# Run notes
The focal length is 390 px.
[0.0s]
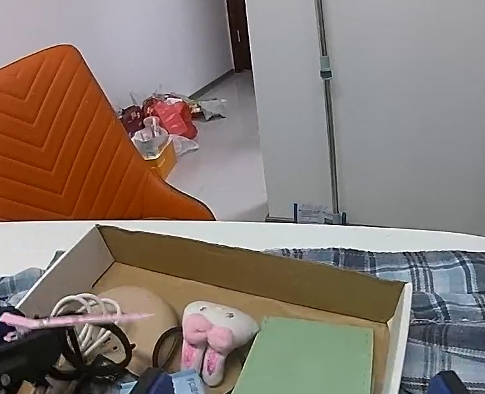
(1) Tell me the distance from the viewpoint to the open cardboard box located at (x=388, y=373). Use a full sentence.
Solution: The open cardboard box located at (x=388, y=373) has a depth from the camera of 0.168 meters.
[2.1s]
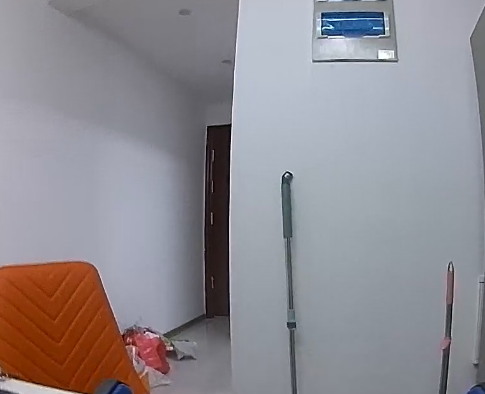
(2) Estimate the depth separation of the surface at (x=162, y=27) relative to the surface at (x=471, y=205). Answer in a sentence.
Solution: The depth of the surface at (x=162, y=27) minus the depth of the surface at (x=471, y=205) comes out to 1.452 meters.
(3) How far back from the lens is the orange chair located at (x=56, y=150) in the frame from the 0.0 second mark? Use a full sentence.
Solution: The orange chair located at (x=56, y=150) in the frame from the 0.0 second mark has a depth from the camera of 0.825 meters.
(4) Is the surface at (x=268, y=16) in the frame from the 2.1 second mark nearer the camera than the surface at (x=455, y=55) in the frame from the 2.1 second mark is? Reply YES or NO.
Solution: NO
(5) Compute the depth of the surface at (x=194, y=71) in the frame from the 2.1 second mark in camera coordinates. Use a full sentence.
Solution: The depth at the surface at (x=194, y=71) in the frame from the 2.1 second mark is 3.606 meters.
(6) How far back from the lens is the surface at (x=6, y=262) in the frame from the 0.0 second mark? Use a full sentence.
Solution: The photo places the surface at (x=6, y=262) in the frame from the 0.0 second mark at a depth of 0.372 meters.
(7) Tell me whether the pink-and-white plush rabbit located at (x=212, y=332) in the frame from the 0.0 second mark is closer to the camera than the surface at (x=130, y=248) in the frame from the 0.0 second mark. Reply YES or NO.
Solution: YES
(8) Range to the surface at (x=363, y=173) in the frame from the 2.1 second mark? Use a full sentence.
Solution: The surface at (x=363, y=173) in the frame from the 2.1 second mark is at a depth of 1.370 meters.
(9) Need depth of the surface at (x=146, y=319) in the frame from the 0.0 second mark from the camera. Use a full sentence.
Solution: The surface at (x=146, y=319) in the frame from the 0.0 second mark sits 0.240 meters from the camera.
